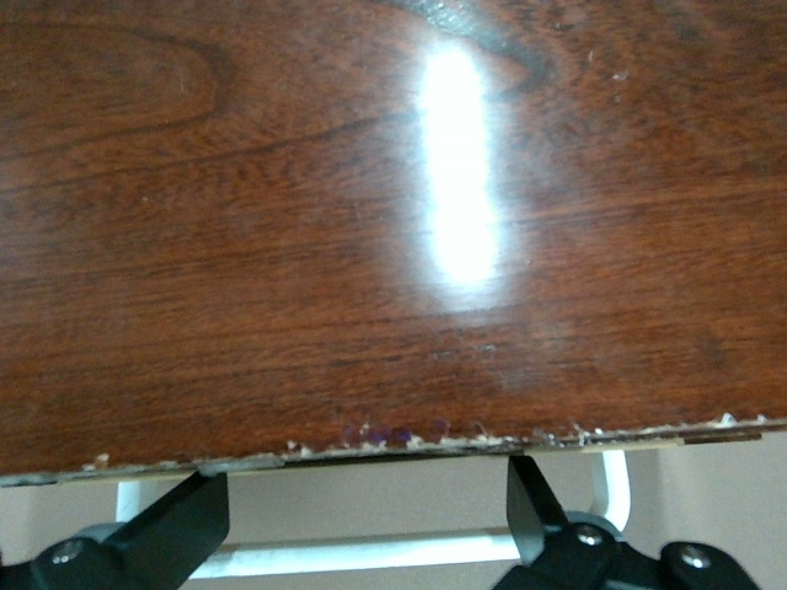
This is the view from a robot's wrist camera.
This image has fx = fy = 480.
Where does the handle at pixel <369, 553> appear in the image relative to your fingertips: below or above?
below

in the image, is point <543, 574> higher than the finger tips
no

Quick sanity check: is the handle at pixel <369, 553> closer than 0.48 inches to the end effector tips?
no

